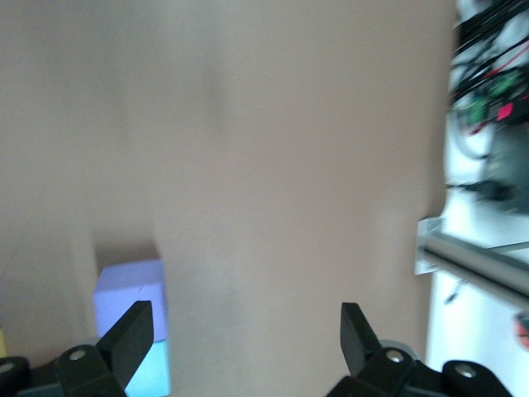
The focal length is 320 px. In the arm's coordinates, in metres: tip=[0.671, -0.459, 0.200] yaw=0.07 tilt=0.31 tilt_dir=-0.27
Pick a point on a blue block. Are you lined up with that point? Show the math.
Blue block: at (151, 380)
Spot straight below the gripper: (205, 226)
Offset right in the image ≈ -0.064 m
Offset up in the image ≈ -0.128 m
Image right, in the arm's axes = (cos(yaw), sin(yaw)) = (cos(0.07), sin(0.07)) = (0.998, 0.070)
Image up, in the arm's axes = (-sin(yaw), cos(yaw)) = (-0.070, 0.998)
Move = offset right · image right + offset up · image up = -0.064 · (0.998, 0.070) + (-0.128) · (-0.070, 0.998) = (-0.055, -0.132) m
Goal = tip + move = (0.671, -0.459) + (-0.055, -0.132) = (0.616, -0.591) m
Distance to move = √((-0.055)² + (-0.132)²) = 0.143 m
Lined up (within 0.02 m)? 0.143 ≥ 0.02, so no
